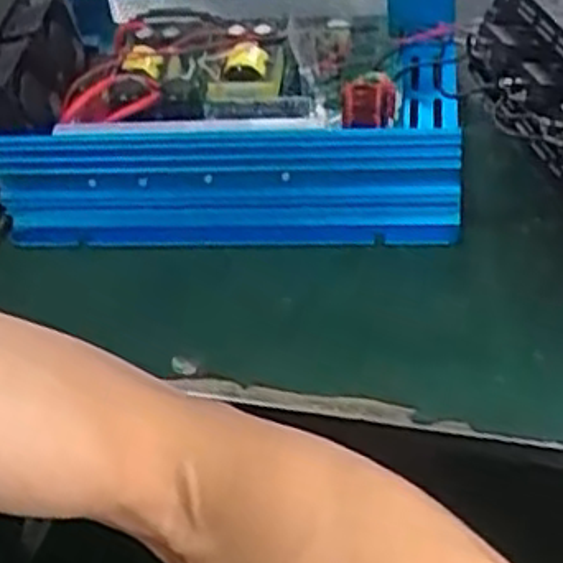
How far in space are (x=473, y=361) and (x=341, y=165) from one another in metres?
0.147

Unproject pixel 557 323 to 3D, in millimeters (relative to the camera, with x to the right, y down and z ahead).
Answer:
(154, 24, 520)

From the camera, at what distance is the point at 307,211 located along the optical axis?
23.21 inches

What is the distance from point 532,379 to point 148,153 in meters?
0.264

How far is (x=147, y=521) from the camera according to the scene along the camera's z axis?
1.262 feet

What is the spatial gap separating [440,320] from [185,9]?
317 mm

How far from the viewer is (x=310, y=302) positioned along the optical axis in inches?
22.61

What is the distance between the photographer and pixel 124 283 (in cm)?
60.5

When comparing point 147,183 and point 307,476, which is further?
point 147,183

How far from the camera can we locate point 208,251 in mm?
600

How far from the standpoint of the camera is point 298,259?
59.2 centimetres

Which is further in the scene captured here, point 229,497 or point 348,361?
point 348,361

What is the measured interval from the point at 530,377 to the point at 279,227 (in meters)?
0.191

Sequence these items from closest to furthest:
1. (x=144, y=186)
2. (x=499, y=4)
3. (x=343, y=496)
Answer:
(x=343, y=496), (x=144, y=186), (x=499, y=4)

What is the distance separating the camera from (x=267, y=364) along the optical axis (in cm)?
56.4

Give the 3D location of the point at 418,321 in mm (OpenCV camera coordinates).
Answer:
(80, 24, 547)

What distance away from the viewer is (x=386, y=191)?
1.891 feet

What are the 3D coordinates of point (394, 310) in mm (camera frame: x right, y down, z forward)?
(67, 17, 558)

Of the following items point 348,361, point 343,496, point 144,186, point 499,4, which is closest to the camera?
point 343,496

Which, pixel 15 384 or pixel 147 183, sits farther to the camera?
pixel 147 183

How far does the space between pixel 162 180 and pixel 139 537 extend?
250mm

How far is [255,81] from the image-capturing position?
633 millimetres

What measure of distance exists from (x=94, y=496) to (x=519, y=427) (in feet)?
0.714
